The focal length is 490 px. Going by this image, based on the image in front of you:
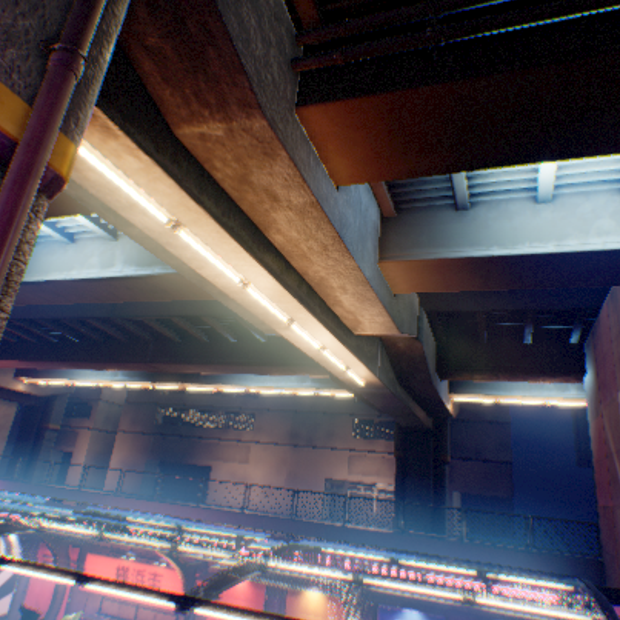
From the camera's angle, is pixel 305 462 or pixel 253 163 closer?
pixel 253 163

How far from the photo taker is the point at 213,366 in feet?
86.7

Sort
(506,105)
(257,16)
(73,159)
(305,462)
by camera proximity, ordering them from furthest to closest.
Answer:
(305,462) → (506,105) → (257,16) → (73,159)

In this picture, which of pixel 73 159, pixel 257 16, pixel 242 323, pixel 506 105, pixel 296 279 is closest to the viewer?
pixel 73 159

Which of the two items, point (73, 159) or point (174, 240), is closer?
point (73, 159)

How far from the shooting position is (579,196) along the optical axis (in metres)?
10.8

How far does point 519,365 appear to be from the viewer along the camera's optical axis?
20630mm

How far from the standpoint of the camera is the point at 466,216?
11.6 metres

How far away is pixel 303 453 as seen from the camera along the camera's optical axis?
4476cm

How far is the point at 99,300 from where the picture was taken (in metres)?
17.4

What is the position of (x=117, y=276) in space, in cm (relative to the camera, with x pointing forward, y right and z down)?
(1492, -580, -106)

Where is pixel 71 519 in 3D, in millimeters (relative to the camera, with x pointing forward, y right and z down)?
(15659, -7351, 6410)

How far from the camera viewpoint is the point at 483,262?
1141 centimetres

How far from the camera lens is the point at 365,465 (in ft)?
140

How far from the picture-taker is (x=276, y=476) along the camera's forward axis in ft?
148

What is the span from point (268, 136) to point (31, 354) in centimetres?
2965

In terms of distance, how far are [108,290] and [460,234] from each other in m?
11.2

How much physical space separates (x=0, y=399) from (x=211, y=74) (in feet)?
139

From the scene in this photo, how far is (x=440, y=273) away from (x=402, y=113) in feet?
19.1

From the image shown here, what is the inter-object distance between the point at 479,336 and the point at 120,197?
55.8 ft

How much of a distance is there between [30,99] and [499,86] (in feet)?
18.4

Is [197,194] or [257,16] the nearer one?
[257,16]

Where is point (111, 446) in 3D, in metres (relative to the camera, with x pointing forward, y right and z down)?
(55.78, -21.98, 15.02)
